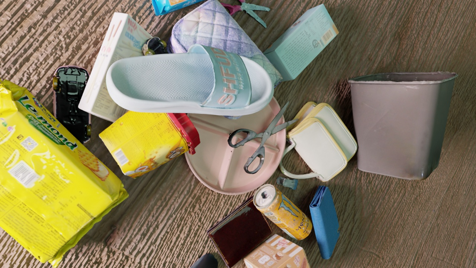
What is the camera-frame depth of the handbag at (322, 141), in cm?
75.9
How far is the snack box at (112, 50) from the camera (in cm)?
53.6
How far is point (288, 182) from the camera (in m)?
0.739
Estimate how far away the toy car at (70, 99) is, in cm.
52.3
